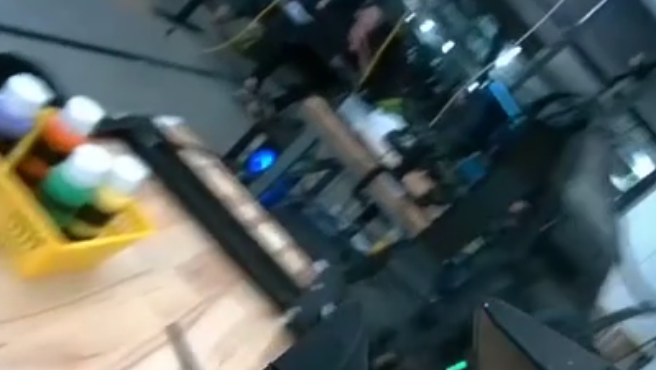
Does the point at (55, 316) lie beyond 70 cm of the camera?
No.
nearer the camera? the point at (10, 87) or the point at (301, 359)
point at (301, 359)
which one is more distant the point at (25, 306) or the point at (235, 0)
point at (235, 0)
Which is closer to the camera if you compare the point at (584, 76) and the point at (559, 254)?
point at (559, 254)
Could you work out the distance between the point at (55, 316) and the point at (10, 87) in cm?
17.5
